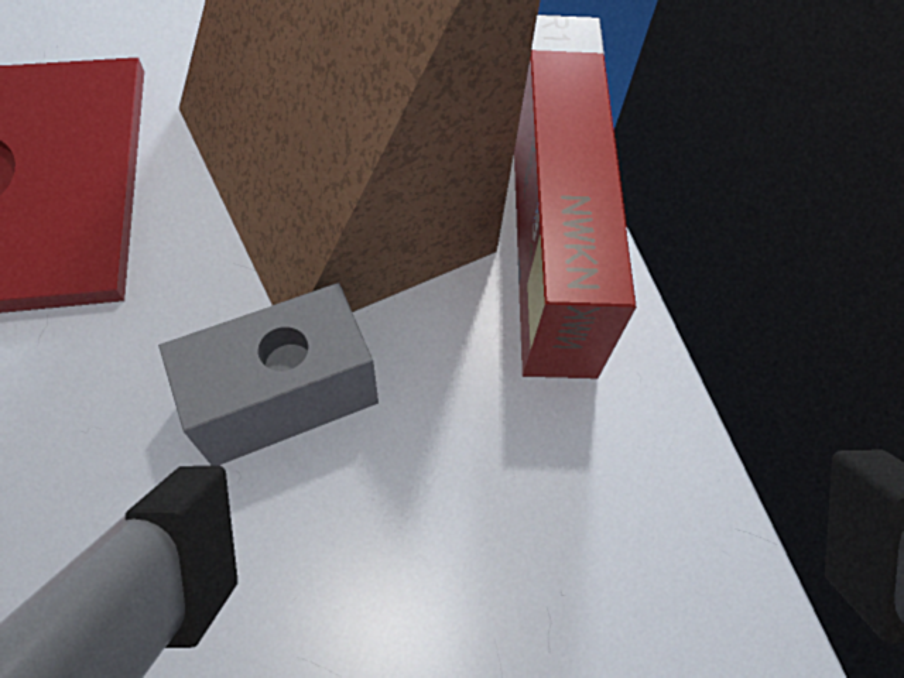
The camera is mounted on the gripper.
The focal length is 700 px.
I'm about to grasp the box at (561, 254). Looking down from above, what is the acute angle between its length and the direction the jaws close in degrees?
about 89 deg
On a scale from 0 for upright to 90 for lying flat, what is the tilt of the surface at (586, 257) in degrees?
about 90 deg
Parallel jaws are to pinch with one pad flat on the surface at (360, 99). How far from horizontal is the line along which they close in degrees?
about 28 deg
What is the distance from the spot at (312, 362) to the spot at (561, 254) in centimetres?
about 9.4 cm
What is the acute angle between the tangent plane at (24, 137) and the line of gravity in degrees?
about 90 deg
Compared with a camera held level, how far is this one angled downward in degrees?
about 62 deg
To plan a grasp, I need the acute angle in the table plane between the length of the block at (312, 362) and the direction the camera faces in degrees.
about 61 deg
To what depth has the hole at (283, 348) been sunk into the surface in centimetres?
about 1.3 cm
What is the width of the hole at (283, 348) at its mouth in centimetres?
about 1.7 cm
